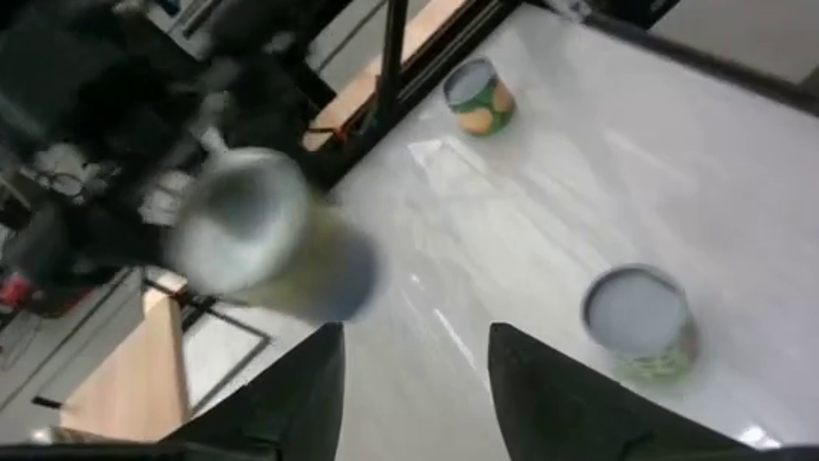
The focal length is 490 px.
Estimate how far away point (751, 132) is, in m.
0.38
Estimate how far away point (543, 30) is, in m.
0.57
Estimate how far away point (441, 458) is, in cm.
40.8
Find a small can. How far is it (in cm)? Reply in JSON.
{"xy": [478, 94], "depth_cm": 50.9}
